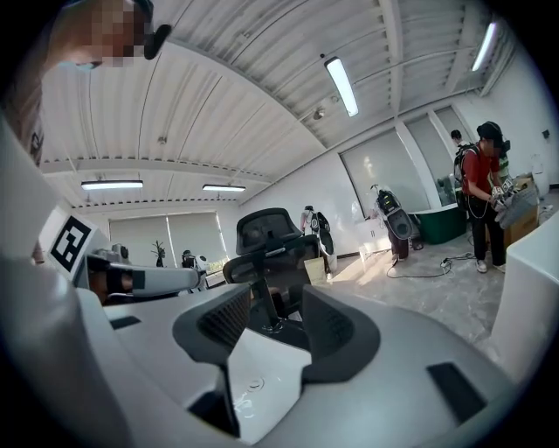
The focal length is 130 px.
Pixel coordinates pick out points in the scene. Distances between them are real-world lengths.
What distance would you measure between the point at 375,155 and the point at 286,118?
2222 millimetres

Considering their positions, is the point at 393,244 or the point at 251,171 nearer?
the point at 393,244

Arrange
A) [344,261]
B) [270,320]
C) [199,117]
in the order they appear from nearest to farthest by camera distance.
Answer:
[270,320] < [199,117] < [344,261]

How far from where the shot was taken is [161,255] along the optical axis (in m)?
2.66

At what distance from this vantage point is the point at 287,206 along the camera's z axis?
397.9 cm

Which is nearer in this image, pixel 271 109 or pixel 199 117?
pixel 199 117

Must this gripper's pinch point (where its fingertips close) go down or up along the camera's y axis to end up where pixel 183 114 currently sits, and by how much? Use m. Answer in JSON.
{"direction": "up", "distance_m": 1.484}

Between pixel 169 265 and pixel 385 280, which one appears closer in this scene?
pixel 385 280

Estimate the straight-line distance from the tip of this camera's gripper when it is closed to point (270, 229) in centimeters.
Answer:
48.2

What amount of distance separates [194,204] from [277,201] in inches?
107.41

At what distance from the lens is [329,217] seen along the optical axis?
328.3cm

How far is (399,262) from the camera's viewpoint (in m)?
1.72

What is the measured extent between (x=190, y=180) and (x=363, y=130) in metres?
4.31

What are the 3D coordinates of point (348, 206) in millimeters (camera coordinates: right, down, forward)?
(1689, -396, 2981)

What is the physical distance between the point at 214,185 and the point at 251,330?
10.025 feet

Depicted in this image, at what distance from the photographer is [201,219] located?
4.00 m

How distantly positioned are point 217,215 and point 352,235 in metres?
4.13

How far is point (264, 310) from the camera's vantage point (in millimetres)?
370

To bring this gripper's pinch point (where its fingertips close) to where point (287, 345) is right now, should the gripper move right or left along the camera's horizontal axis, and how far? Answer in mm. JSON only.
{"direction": "right", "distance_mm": 30}

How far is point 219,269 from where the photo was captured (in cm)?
395.4

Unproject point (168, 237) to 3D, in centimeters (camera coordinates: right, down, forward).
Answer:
(-328.3, 44.9, 321.4)

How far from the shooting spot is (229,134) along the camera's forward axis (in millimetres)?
1929

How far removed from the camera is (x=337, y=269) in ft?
8.35

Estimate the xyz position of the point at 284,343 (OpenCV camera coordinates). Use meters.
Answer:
(0.014, 0.337, 0.292)

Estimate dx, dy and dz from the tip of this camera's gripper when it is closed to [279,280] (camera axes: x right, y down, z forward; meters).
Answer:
(0.010, 0.232, 0.511)

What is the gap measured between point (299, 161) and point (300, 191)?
2.753 ft

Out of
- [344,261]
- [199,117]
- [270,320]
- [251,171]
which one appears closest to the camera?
[270,320]
